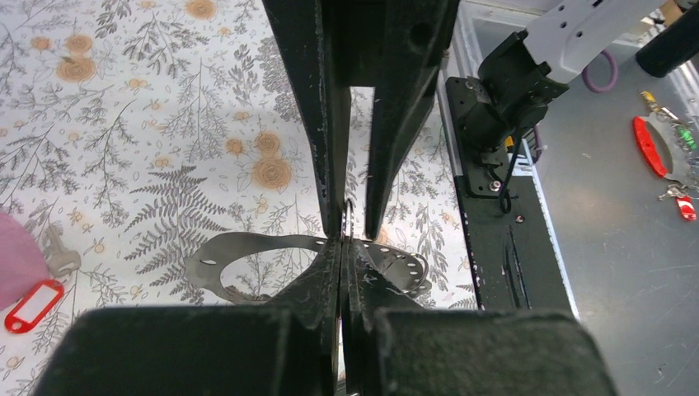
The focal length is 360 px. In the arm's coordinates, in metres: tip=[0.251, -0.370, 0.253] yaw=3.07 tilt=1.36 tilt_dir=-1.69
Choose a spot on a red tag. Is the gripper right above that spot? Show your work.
Red tag: pixel (44, 294)
Where the gripper would land: (301, 327)
Gap right in the picture: about -0.231 m
Gap up in the picture: about 0.021 m
Picture right, in the arm's axes = (cos(yaw), sin(yaw)) = (cos(3.07), sin(3.07)) = (-0.997, 0.072)
Picture up, in the arm's axes = (-sin(yaw), cos(yaw)) = (-0.072, -0.997)
Move = gap right * picture right + gap up * picture up = -0.231 * (-0.997, 0.072) + 0.021 * (-0.072, -0.997) = (0.229, -0.038) m
Goal = tip + move = (0.251, -0.370) + (0.229, -0.038) = (0.480, -0.408) m
Length of the move = sqrt(0.229^2 + (-0.038)^2) = 0.232 m
Lined up (within 0.02 m)? 0.232 >= 0.02, so no
